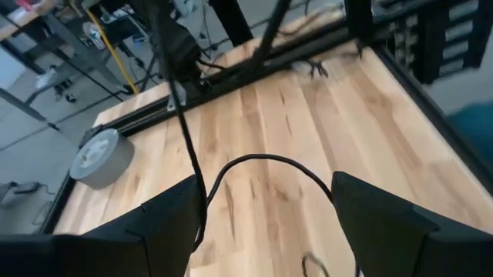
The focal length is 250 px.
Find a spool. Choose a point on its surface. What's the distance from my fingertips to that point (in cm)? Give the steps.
Where the fingertips would meet: pixel (271, 184), depth ~ 11.0 cm
Spool: pixel (105, 155), depth ~ 53.4 cm
Ahead = object depth - fingertip depth = 53.4 - 11.0 = 42.4 cm
Right of the fingertips ~ -31.9 cm
Down from the fingertips ~ 1.2 cm
Total distance = sqrt(ahead**2 + right**2 + down**2) = sqrt(42.4**2 + (-31.9)**2 + 1.2**2) = 53.1 cm
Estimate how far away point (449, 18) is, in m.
0.456
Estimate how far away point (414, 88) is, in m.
0.369
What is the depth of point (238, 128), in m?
0.481
